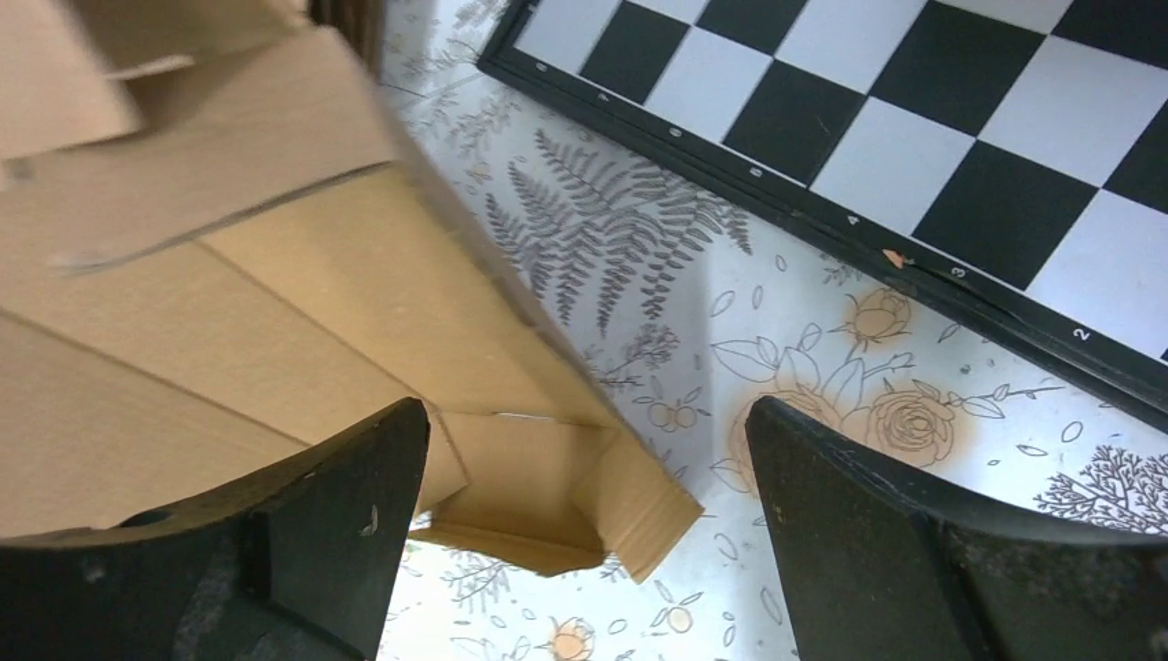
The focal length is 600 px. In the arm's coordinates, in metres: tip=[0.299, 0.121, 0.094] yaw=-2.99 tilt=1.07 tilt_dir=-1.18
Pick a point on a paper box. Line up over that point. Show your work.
Paper box: at (276, 289)
Where the gripper would land: (685, 415)
Gap right in the image ≈ -0.101 m
Gap up in the image ≈ 0.040 m
Image right, in the arm's axes = (cos(yaw), sin(yaw)) = (cos(-2.99), sin(-2.99)) = (-0.989, -0.151)
Image up, in the arm's axes = (-sin(yaw), cos(yaw)) = (0.151, -0.989)
Move = gap right · image right + gap up · image up = -0.101 · (-0.989, -0.151) + 0.040 · (0.151, -0.989) = (0.106, -0.024) m
Target = tip + move = (0.299, 0.121) + (0.106, -0.024) = (0.405, 0.097) m
Distance to move = √(0.106² + (-0.024)²) = 0.109 m
Lined up before moving (within 0.02 m)? 0.109 ≥ 0.02, so no
